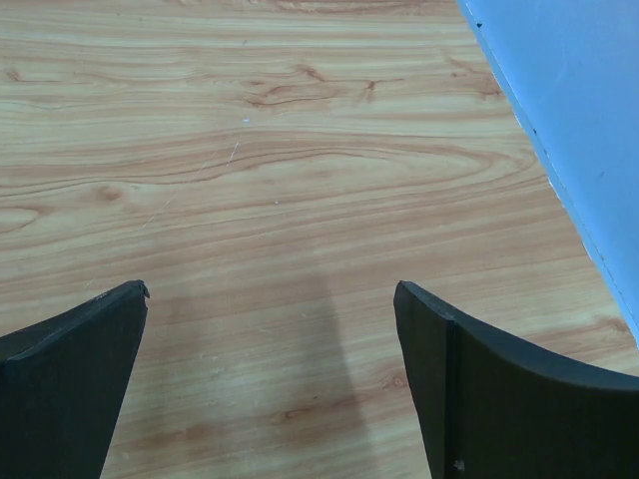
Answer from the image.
Report the depth value at point (2, 187). (in inches) Number only.
7
Distance of point (183, 309) relative to point (343, 142) (inches)? Number only.
5
How far is point (407, 134) from where the picture was taken (inches)? Number only.
10
What distance separates point (17, 78) from the camera (inches)? Number only.
8
